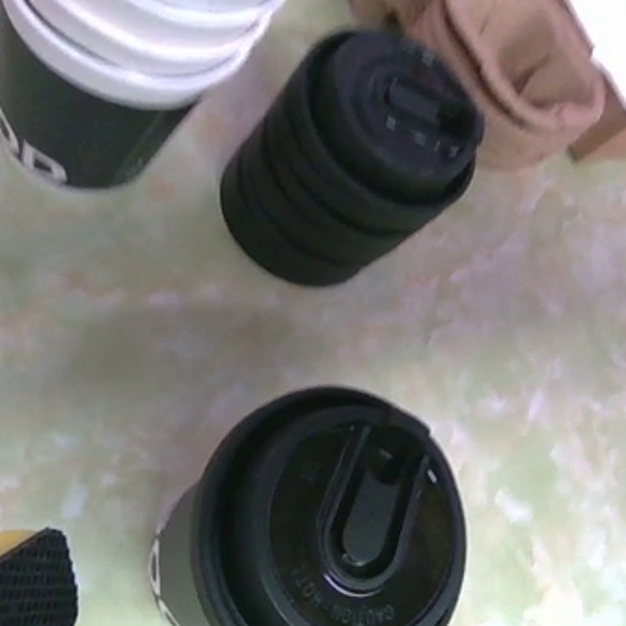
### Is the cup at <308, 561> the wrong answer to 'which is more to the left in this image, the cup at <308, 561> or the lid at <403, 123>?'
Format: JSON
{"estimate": "no"}

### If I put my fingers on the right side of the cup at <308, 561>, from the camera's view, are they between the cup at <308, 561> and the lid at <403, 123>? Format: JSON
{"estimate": "yes"}

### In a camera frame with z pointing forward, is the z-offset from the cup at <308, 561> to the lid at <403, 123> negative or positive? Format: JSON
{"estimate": "positive"}

